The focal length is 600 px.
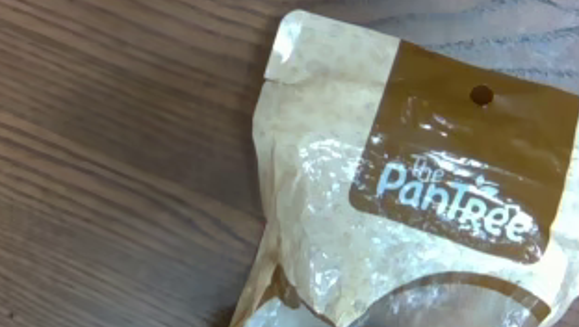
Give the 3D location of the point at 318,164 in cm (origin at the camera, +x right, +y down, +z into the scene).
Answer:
(1.0, 0.1, 22.9)

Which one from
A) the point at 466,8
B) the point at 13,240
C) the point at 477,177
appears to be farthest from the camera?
the point at 13,240

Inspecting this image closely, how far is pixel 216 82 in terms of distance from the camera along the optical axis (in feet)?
0.870

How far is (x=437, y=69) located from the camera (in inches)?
9.05

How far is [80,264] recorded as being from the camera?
0.911 ft

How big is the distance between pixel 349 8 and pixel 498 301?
0.421ft

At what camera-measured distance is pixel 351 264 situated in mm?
237

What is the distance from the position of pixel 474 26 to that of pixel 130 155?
0.505 ft

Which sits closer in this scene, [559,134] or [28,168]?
[559,134]

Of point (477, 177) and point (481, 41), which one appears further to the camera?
point (481, 41)

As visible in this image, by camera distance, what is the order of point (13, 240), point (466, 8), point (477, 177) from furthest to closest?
point (13, 240), point (466, 8), point (477, 177)

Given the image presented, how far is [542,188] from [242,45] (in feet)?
0.423

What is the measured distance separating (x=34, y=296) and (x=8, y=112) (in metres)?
0.091

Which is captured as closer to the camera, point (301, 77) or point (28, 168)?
point (301, 77)

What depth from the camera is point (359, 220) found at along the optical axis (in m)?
0.233

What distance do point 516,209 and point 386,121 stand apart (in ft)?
0.177

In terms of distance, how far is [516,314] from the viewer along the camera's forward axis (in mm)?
228

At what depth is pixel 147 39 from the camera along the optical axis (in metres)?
0.264

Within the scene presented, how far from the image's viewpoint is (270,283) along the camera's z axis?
0.255 metres

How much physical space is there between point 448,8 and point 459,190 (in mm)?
79

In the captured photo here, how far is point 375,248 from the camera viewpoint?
23.5cm

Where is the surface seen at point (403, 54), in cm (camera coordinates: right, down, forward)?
(4.0, -3.9, 23.0)

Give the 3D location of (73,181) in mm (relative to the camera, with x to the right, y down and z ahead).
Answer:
(-102, 8, 273)
